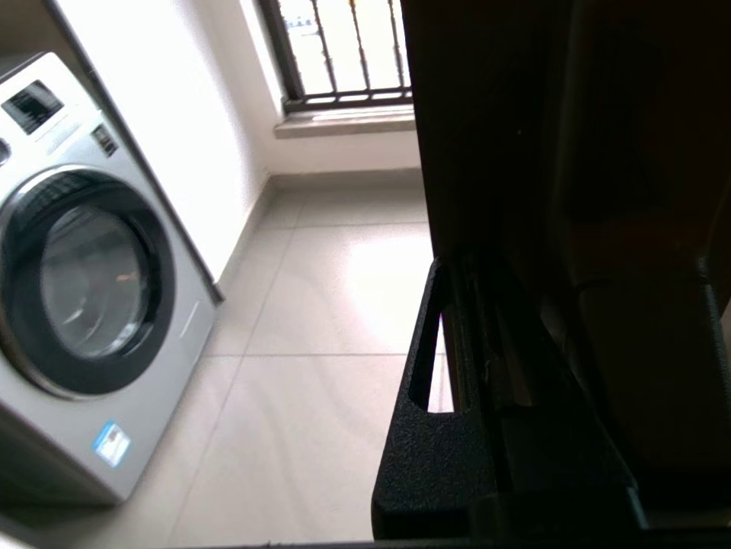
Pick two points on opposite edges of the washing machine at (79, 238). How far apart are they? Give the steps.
Real size ≈ 89.7 cm
Edges: (79, 84), (79, 503)
Size in pixels = 503 − 84 = 419 px
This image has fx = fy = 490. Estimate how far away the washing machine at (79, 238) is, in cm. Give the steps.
Depth = focal length × real size ÷ size in pixels = 490 × 89.7 ÷ 419 = 104.9 cm
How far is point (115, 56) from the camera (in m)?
1.135
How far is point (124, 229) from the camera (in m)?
1.098
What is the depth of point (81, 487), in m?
1.026
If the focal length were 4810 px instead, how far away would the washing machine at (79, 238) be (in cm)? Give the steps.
Depth = focal length × real size ÷ size in pixels = 4810 × 89.7 ÷ 419 = 1029.7 cm
